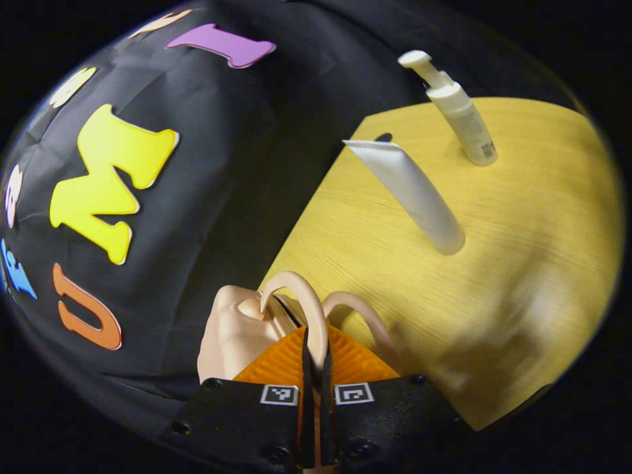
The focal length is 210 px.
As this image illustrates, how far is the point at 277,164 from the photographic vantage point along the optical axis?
372 mm

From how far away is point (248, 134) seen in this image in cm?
32.9

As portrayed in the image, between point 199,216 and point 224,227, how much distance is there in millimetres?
55

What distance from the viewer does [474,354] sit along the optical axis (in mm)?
109

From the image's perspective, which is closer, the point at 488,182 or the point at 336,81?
the point at 488,182

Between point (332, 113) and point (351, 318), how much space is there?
1.477 feet

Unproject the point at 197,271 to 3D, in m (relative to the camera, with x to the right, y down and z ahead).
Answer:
(-0.234, 0.077, 0.358)

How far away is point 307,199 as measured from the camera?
423 mm

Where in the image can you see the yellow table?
(530,216)

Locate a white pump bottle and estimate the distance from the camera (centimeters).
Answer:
(464, 119), 12.8 centimeters

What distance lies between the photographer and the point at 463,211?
0.589ft

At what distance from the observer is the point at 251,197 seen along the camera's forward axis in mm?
369

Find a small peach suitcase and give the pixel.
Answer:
(231, 328)

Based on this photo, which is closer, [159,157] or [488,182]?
[488,182]

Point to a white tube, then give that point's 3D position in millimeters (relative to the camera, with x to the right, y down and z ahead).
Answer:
(415, 193), at (63, -31, 118)

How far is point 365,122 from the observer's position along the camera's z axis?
1.366ft

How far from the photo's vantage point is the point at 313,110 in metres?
0.365

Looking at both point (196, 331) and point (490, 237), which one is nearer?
point (490, 237)

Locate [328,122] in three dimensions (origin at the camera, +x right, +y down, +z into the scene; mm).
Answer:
(26, -282, 389)

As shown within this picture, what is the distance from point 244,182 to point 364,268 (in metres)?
0.268

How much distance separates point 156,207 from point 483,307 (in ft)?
1.566
